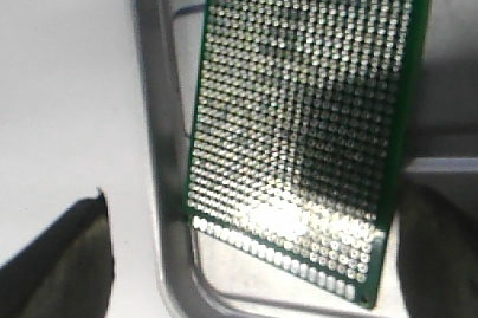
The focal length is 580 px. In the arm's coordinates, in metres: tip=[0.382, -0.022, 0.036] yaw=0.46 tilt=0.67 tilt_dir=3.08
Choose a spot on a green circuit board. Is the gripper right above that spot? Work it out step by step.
Green circuit board: at (315, 33)
Where the gripper would land: (324, 204)
Offset right in the picture ≈ -0.001 m
Offset up in the picture ≈ 0.042 m
Picture right, in the arm's axes = (cos(yaw), sin(yaw)) = (cos(0.46), sin(0.46)) = (0.896, 0.444)
Picture up, in the arm's axes = (-sin(yaw), cos(yaw)) = (-0.444, 0.896)
Move = offset right * picture right + offset up * picture up = -0.001 * (0.896, 0.444) + 0.042 * (-0.444, 0.896) = (-0.020, 0.037) m
Target = tip + move = (0.382, -0.022) + (-0.020, 0.037) = (0.362, 0.015) m
Distance to move = sqrt((-0.020)^2 + 0.037^2) = 0.042 m
Lined up (within 0.02 m)? 0.042 >= 0.02, so no
